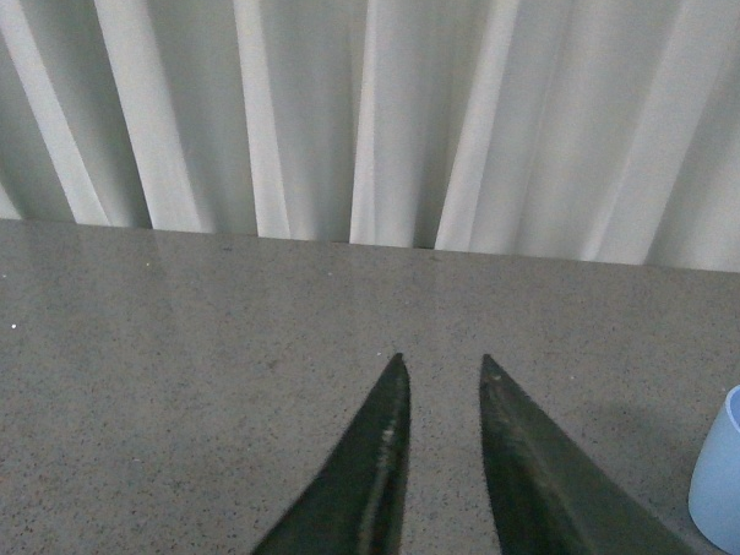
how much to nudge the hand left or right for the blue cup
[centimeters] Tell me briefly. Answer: 20.2 cm right, approximately.
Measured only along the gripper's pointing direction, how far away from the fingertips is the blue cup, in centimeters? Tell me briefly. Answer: Still 11.0 cm.
